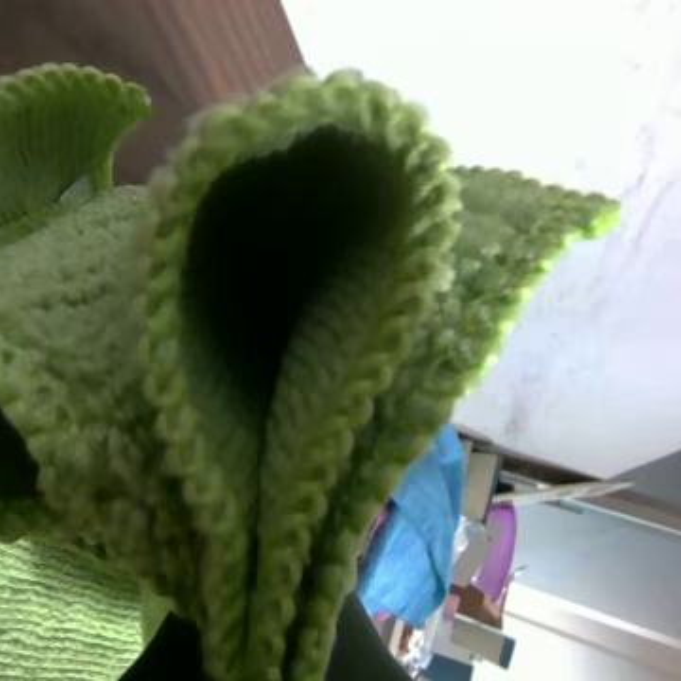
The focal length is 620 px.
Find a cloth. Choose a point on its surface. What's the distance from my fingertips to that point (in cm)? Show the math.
Where the fingertips would meet: pixel (255, 559), depth ≈ 9.5 cm
Cloth: pixel (405, 570), depth ≈ 66.8 cm
Ahead = object depth - fingertip depth = 66.8 - 9.5 = 57.3 cm
Right of the fingertips ≈ 15.8 cm
Down from the fingertips ≈ 21.5 cm
Total distance = sqrt(ahead^2 + right^2 + down^2) = sqrt(57.3^2 + 15.8^2 + 21.5^2) = 63.2 cm
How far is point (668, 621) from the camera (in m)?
2.780
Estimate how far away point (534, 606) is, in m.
3.043
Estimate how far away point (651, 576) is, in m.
2.833
